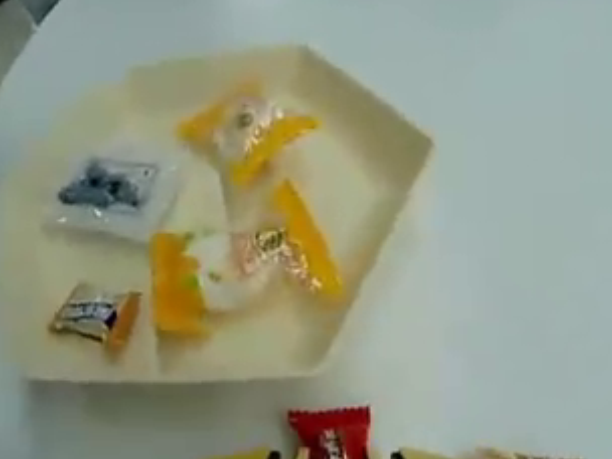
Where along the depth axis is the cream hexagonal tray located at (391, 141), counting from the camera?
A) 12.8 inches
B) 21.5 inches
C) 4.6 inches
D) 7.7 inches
D)
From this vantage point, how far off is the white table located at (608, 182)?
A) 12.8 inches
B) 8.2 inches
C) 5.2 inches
B)
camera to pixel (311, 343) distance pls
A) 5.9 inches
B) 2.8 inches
A)
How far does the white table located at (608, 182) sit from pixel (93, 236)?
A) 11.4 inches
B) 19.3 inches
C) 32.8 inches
A)
